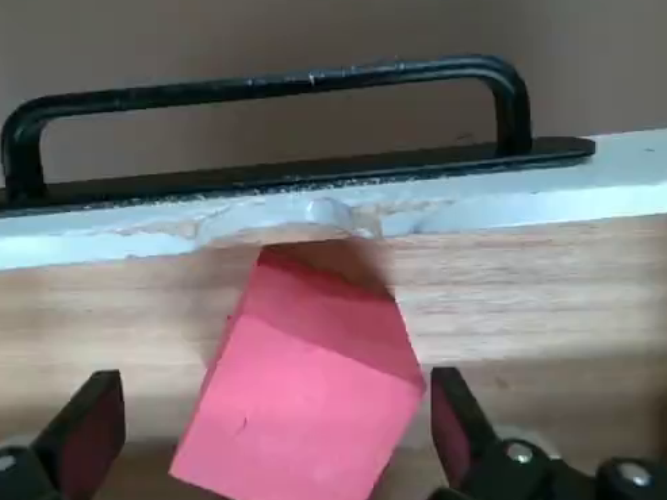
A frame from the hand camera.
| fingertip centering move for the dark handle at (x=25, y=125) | 8.1 cm left, 7.3 cm up. |
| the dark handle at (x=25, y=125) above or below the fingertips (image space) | Above. |
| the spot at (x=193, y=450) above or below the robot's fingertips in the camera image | Below. |
